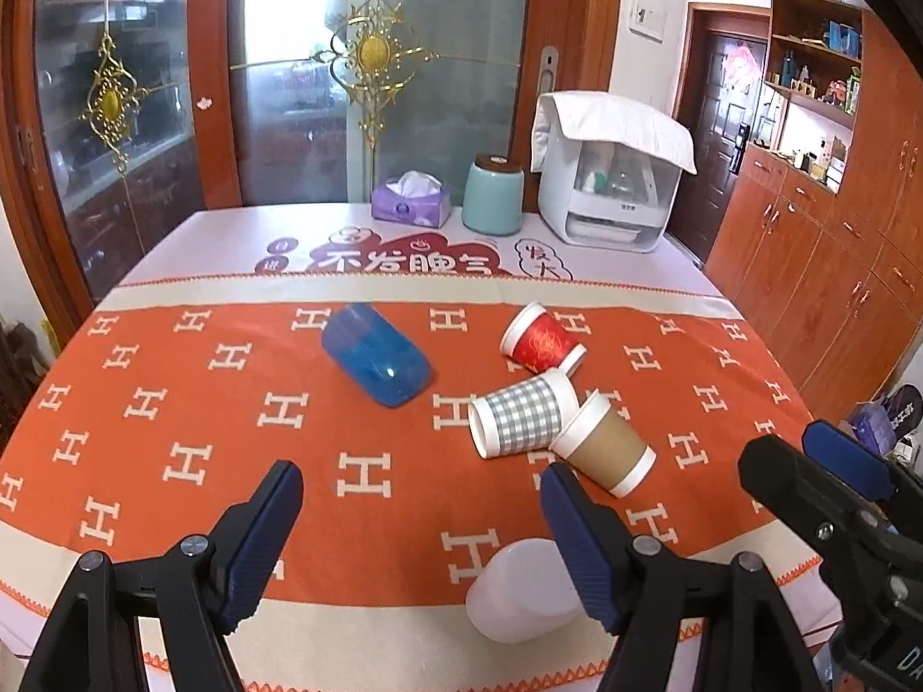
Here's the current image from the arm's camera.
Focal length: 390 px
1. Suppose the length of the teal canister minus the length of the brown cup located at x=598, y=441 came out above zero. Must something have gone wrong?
no
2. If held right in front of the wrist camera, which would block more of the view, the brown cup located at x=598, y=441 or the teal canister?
the teal canister
